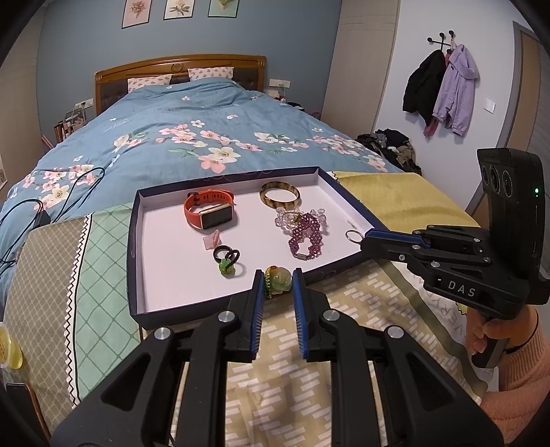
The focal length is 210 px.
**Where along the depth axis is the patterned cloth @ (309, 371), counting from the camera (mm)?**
143 millimeters.

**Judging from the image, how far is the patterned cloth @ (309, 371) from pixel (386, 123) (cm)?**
212.9 centimeters.

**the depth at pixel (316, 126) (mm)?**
1080 millimeters.

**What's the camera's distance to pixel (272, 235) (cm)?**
26.2 centimeters.

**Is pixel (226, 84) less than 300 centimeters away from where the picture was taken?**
Yes.

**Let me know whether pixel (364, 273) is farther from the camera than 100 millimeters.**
Yes.

